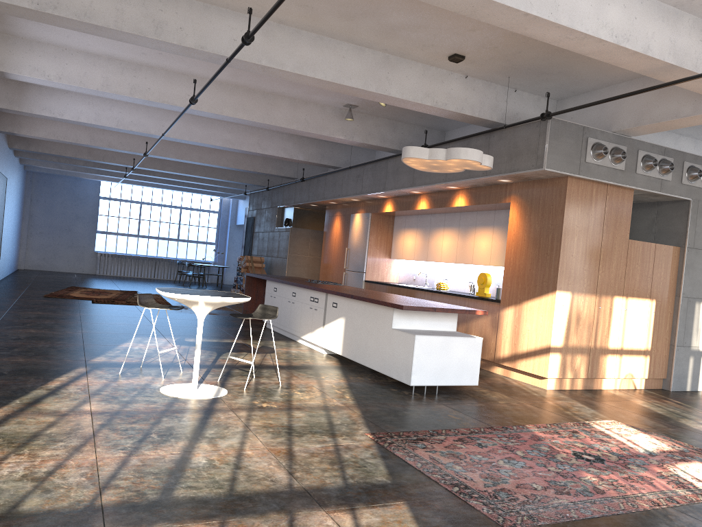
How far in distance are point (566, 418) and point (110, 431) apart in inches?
168

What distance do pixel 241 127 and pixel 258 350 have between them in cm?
571

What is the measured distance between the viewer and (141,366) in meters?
6.67

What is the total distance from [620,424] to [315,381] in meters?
3.23

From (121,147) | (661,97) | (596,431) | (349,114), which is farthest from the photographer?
(121,147)

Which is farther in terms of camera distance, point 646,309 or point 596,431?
point 646,309

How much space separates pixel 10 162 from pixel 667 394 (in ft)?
54.7

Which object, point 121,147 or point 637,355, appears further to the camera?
point 121,147

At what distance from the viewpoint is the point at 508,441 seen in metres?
5.05

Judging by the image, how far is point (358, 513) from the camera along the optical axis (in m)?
3.32

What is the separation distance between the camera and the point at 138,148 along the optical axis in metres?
14.3

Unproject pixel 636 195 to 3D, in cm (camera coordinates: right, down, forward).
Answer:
(369, -116, 862)

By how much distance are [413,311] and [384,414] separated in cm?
180

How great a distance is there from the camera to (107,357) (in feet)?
23.1

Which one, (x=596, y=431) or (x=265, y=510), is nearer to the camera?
(x=265, y=510)

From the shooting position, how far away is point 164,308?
6226 mm

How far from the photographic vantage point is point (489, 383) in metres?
7.80

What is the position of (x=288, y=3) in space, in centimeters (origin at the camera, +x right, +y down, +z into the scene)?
(-92, -282, 626)

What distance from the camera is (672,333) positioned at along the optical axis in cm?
863

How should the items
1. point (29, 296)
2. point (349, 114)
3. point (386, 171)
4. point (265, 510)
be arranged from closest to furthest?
point (265, 510) → point (349, 114) → point (386, 171) → point (29, 296)

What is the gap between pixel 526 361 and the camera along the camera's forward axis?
26.3 feet

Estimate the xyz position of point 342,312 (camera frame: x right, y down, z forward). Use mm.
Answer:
(-470, 489, 8300)

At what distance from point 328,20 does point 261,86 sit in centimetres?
311
